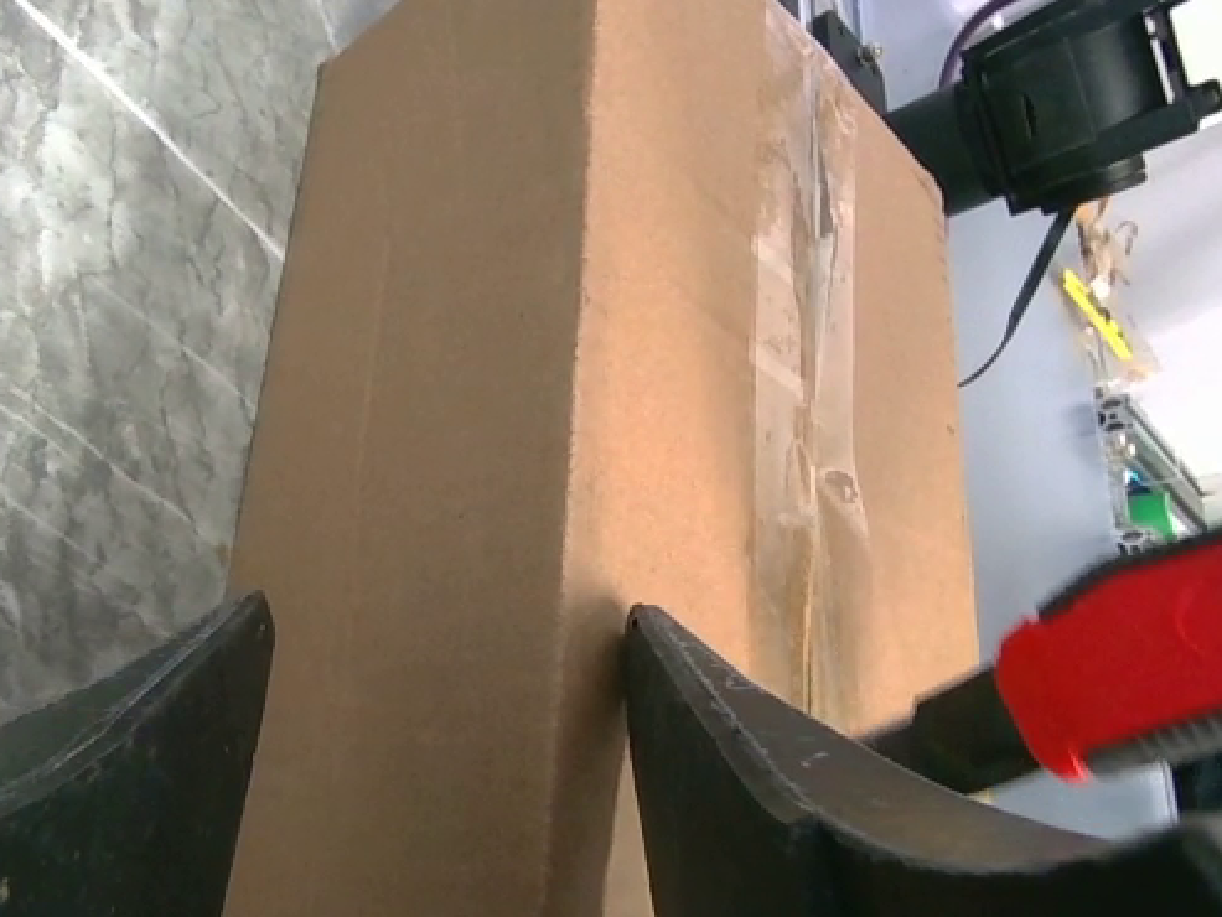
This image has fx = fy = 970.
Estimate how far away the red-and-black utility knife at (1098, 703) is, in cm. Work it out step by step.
Physical span ≈ 2.9 cm
Edge pixels: (1061, 594), (1121, 767)
Apparent span = √((1121 - 1061)² + (767 - 594)²) = 183 px
Distance from the camera = focal length · physical span / apparent span = 970 · 2.9 / 183 = 15.4 cm
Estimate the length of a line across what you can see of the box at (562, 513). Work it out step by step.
Physical span ≈ 18.4 cm
Edge pixels: (247, 488), (966, 547)
Apparent span = √((966 - 247)² + (547 - 488)²) = 721 px
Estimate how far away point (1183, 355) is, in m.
0.954
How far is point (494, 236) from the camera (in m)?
0.184
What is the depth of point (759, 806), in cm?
7.6
